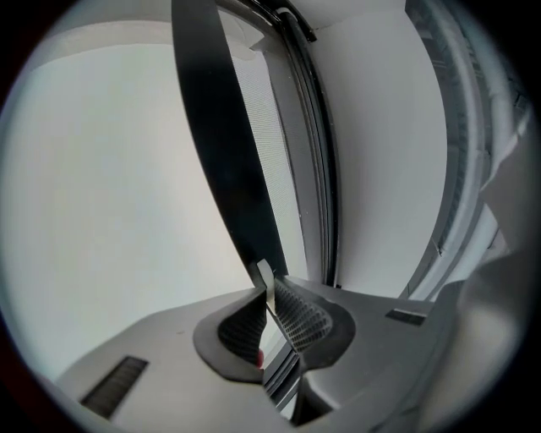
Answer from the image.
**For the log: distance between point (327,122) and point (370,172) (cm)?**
I get 15.9 cm.

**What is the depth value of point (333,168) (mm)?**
It's roughly 295 mm from the lens.

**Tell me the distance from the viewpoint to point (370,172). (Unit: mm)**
Depth: 252 mm.

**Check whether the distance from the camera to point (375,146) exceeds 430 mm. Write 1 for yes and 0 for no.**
0

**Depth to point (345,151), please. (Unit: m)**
Its depth is about 0.267 m.

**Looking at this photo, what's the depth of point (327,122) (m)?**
Point (327,122) sits about 0.249 m away.

